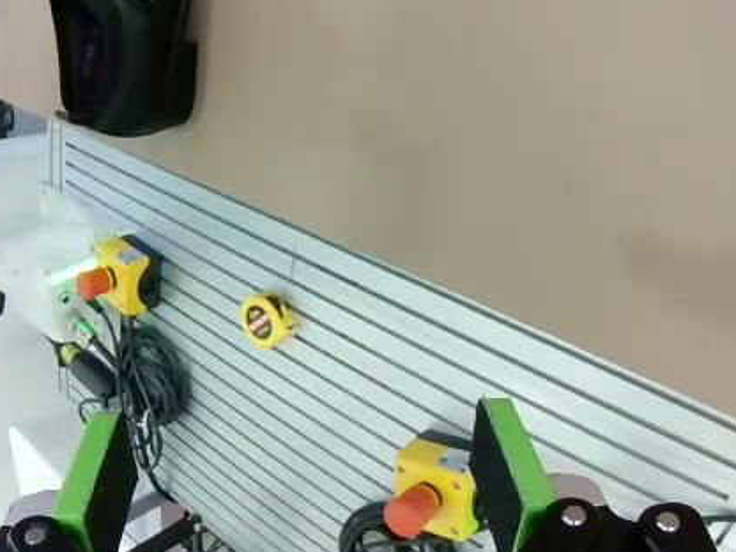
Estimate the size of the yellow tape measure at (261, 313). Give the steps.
Actual size ≈ 5.6 cm
Edges: (251, 298), (281, 340)
Apparent size = √((281 - 251)² + (340 - 298)²) = 52 px
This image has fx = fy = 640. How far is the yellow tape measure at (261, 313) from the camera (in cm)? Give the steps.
Depth = focal length × actual size / apparent size = 640 × 5.6 / 52 = 68.9 cm
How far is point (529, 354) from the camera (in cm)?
50.5
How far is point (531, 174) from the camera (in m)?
0.335
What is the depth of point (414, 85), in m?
0.371
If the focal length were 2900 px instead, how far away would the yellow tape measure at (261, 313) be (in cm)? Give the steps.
Depth = focal length × actual size / apparent size = 2900 × 5.6 / 52 = 312.3 cm
